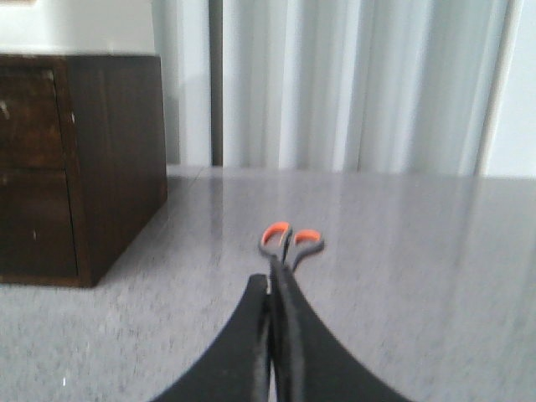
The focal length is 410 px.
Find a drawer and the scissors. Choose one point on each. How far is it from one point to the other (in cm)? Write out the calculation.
Drawer: pixel (30, 136), depth ≈ 34.8 cm
Scissors: pixel (278, 244), depth ≈ 50.0 cm
Difference across the image ≈ 24.0 cm
Depth difference = 50.0 − 34.8 = 15.2 cm
Total distance = √(difference across the image² + depth difference²) = √(24.0² + 15.2²) = 28.4 cm
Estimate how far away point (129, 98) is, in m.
0.461
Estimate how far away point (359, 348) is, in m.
0.330
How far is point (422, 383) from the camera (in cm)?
29.8
